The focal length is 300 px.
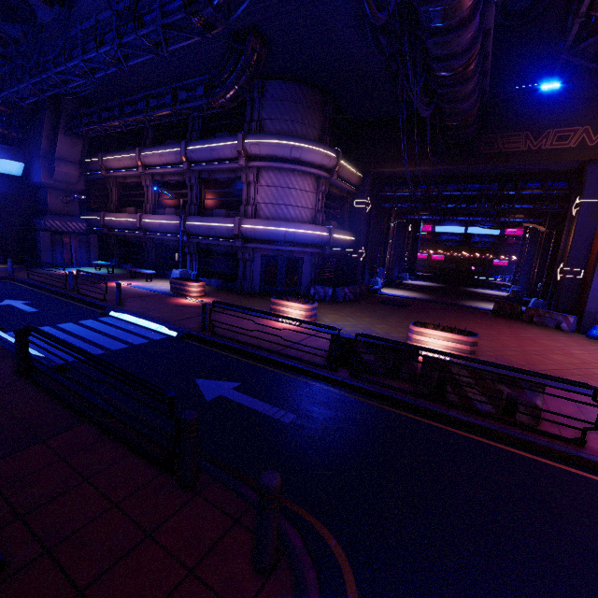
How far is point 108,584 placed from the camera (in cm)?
294

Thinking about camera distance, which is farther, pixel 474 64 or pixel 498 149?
pixel 498 149

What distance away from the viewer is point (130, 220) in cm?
2325

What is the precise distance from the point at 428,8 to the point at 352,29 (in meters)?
5.56

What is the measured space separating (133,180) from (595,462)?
29555mm

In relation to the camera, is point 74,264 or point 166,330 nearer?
point 166,330

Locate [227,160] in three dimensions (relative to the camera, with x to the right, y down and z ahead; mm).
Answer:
(-4382, -8505, 18328)

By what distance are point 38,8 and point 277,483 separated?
1840 centimetres

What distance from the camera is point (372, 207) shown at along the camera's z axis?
979 inches

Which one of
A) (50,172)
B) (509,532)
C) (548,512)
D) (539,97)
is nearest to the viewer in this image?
(509,532)

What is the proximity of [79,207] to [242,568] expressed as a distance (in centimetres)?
3361

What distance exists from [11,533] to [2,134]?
30313 mm

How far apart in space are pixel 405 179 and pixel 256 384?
867 inches

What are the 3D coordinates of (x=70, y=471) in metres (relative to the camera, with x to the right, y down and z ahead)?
(-3.24, 2.45, 4.24)

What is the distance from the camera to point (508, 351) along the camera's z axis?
1162 cm

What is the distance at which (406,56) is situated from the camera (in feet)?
31.0

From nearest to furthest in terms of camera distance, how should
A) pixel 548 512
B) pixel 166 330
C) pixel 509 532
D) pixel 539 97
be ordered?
pixel 509 532 < pixel 548 512 < pixel 166 330 < pixel 539 97

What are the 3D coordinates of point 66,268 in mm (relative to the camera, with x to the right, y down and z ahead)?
(-18455, -2414, 23766)

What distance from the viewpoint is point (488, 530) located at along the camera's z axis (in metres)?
4.09

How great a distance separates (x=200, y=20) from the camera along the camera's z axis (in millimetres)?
9398

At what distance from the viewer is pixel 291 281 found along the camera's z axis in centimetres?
1989

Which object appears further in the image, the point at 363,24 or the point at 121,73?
the point at 121,73

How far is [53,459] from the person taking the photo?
4438mm
